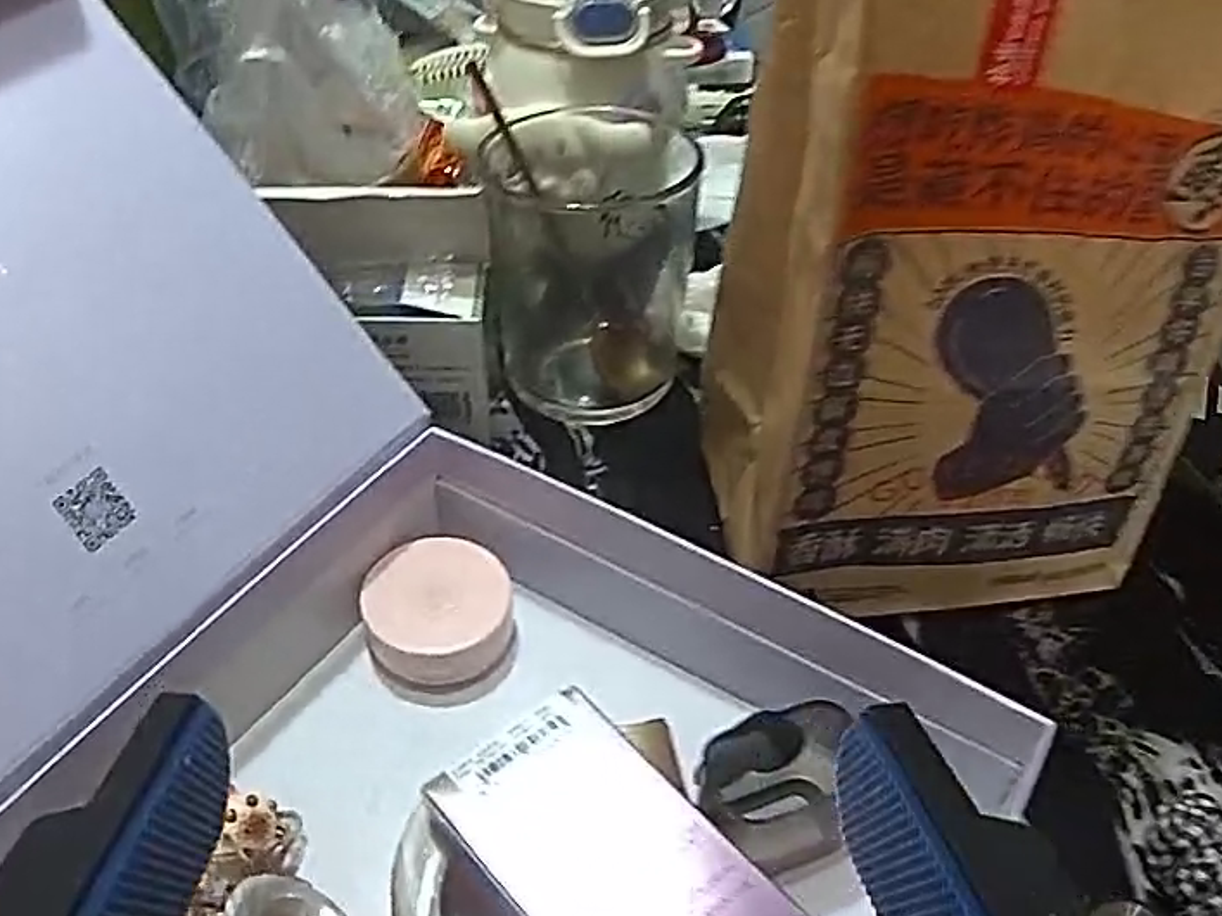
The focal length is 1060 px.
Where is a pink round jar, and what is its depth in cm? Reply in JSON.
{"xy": [438, 619], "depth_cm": 33.7}
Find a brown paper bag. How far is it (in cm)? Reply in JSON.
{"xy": [1013, 286], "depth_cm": 27.4}
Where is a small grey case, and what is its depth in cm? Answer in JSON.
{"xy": [761, 768], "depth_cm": 27.4}
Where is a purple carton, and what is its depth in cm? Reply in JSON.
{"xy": [616, 861], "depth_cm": 23.6}
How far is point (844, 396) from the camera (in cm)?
29.4
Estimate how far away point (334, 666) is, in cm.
34.9
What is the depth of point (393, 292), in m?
0.390
